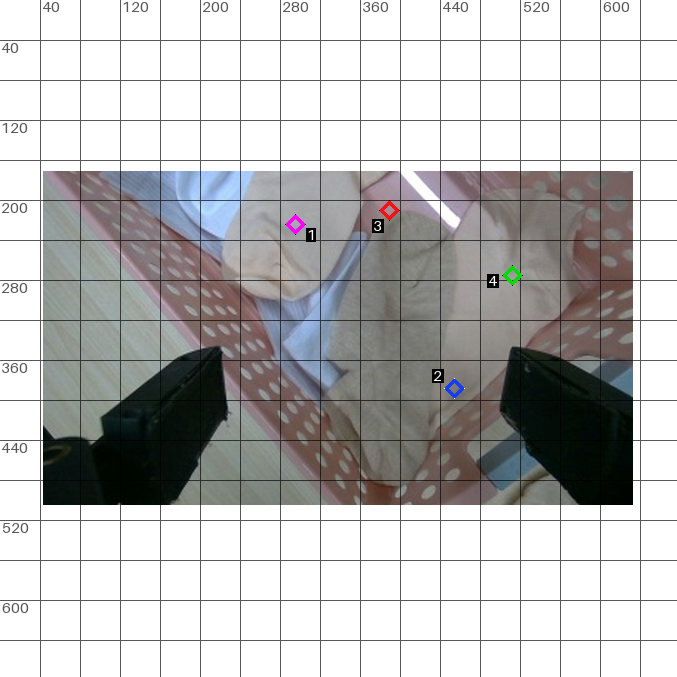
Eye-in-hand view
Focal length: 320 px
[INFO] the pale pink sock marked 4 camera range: 8.3 inches
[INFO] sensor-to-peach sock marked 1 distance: 8.2 inches
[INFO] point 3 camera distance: 8.7 inches
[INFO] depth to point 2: 8.4 inches
